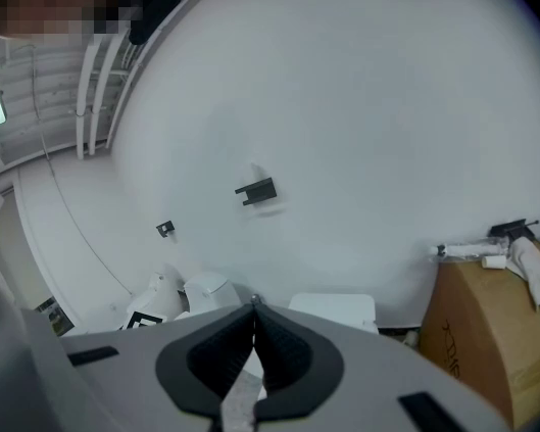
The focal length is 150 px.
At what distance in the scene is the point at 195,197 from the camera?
1019 millimetres

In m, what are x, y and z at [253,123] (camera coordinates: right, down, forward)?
(-0.070, -0.441, 0.679)

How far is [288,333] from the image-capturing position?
6.7cm

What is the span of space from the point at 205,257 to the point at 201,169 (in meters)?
0.737

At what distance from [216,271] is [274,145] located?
1.063 meters

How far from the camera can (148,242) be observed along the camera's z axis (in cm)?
177.3

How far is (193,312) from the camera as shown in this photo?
94.0cm

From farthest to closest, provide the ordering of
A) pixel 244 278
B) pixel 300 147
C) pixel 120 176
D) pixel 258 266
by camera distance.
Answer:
pixel 120 176
pixel 244 278
pixel 258 266
pixel 300 147

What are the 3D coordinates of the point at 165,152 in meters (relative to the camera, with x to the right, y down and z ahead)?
(-0.792, -0.510, 1.013)

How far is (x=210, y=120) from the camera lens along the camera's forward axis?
2.498ft

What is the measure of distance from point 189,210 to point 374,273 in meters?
1.257

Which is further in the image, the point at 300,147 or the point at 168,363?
the point at 300,147

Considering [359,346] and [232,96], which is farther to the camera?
[232,96]

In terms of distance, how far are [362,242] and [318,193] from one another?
299mm

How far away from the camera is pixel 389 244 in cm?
59.5

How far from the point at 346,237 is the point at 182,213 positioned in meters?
1.181

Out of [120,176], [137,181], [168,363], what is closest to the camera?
[168,363]

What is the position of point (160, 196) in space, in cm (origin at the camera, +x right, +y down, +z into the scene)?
(-100.4, -19.9, 123.3)

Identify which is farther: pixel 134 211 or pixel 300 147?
pixel 134 211

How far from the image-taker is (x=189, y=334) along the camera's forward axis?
2.25 inches

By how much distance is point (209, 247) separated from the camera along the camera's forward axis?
1.139 m

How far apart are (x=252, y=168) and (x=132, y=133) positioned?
152.9 centimetres

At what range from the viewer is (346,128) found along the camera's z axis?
1.756 feet
